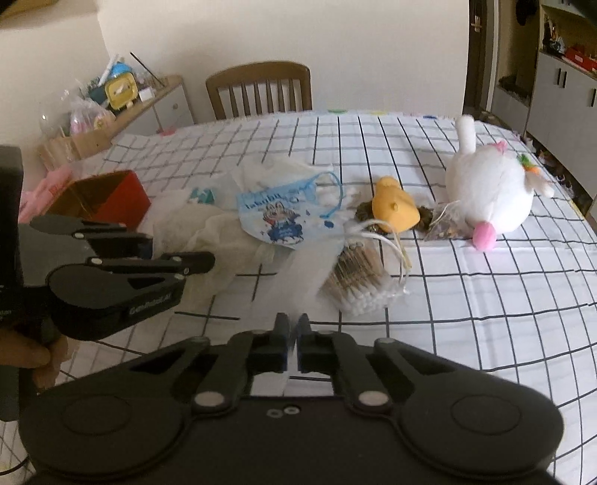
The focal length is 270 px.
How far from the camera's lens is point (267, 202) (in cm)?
28.1

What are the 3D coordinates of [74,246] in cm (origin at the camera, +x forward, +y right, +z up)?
(13.6, -13.8, 0.5)

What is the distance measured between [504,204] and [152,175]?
51.5 cm

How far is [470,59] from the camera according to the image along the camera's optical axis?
1.806 meters

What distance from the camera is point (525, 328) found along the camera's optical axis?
6.97 inches

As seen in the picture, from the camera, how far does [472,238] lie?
0.797ft

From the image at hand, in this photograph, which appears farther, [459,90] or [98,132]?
[459,90]

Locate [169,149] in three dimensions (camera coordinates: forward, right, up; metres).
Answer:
(0.496, -0.248, 0.214)

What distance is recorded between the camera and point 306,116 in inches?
19.76

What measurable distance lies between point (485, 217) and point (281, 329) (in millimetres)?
241

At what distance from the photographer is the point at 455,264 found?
0.236 meters

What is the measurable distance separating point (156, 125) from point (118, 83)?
0.271 meters

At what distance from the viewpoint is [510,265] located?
0.730ft

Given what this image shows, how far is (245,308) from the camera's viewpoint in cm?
23.8

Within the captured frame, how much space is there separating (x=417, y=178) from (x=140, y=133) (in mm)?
856

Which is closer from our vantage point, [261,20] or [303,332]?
[303,332]

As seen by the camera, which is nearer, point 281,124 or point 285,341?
point 285,341
